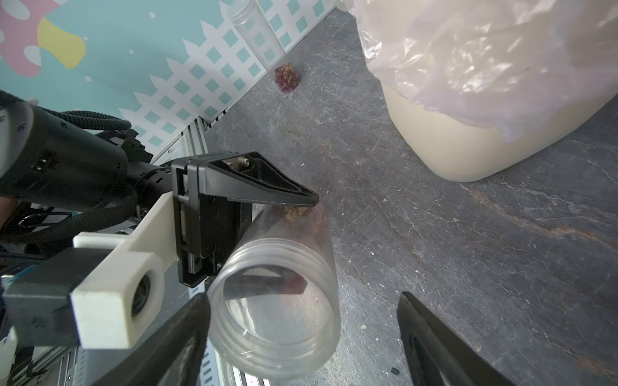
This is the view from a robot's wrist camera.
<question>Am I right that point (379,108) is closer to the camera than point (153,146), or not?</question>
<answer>yes</answer>
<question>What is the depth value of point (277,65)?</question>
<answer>around 474 millimetres</answer>
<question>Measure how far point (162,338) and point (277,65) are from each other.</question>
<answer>around 500 millimetres</answer>
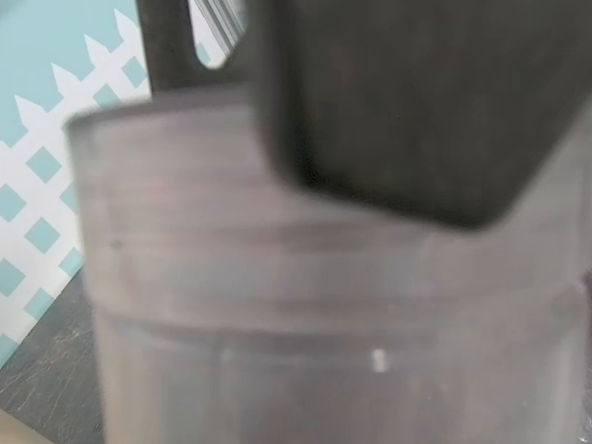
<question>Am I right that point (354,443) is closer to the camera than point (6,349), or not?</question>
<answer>yes</answer>
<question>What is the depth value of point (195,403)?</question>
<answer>around 62 millimetres</answer>
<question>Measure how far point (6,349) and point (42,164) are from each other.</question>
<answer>around 205 millimetres</answer>
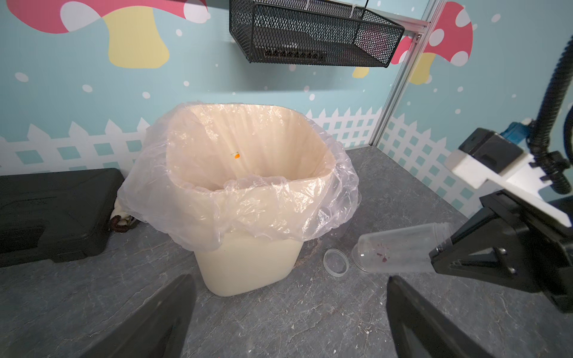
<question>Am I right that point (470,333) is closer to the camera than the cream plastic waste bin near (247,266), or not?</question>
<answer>no</answer>
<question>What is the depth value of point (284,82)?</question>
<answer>around 599 millimetres</answer>
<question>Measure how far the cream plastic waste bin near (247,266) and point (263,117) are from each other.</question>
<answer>around 236 millimetres</answer>
